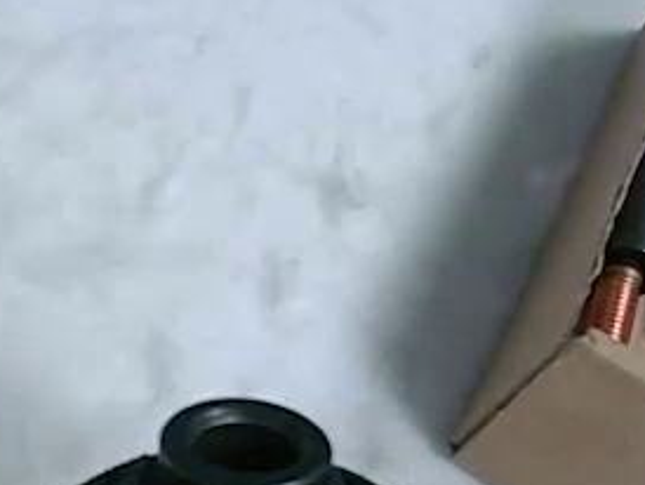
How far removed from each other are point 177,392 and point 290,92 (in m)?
0.085

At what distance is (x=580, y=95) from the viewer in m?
0.283

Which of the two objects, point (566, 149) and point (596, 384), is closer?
point (596, 384)

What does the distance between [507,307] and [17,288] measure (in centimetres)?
10.6

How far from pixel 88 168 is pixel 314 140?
0.176ft

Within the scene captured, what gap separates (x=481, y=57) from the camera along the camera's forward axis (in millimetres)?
282

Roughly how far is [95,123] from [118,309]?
0.161 feet

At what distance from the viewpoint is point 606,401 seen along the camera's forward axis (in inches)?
6.90

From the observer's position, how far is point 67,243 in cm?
22.3

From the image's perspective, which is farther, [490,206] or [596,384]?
[490,206]

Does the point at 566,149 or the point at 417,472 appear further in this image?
the point at 566,149

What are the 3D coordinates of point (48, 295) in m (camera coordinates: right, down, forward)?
(-0.056, 0.011, 0.215)

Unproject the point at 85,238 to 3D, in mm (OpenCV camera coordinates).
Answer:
(-50, -1, 225)

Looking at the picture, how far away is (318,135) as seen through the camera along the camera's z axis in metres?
0.255

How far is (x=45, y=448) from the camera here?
0.646 ft

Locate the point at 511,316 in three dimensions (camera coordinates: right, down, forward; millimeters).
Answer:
(41, 16, 235)

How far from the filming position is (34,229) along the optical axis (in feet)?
0.732

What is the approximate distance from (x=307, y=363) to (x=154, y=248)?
4.1 centimetres

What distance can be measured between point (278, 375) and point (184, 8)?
10.2 centimetres

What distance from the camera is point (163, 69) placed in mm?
255

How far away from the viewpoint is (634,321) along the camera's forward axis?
9.26 inches
